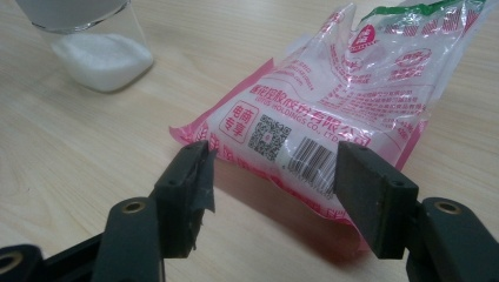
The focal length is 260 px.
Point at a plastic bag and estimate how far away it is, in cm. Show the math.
Pixel: (352, 91)
Endpoints: (311, 38), (402, 164)
Size in the image = √((402 − 311)² + (164 − 38)²) = 155 px
Physical size ≈ 10.1 cm
Depth = focal length × physical size / size in the image = 260 × 10.1 / 155 = 16.9 cm
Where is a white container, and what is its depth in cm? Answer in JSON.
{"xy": [91, 31], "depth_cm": 21.0}
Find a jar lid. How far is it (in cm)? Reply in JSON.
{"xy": [58, 14], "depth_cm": 19.1}
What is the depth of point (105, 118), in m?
0.233
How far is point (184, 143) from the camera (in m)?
0.186
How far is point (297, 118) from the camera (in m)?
0.144
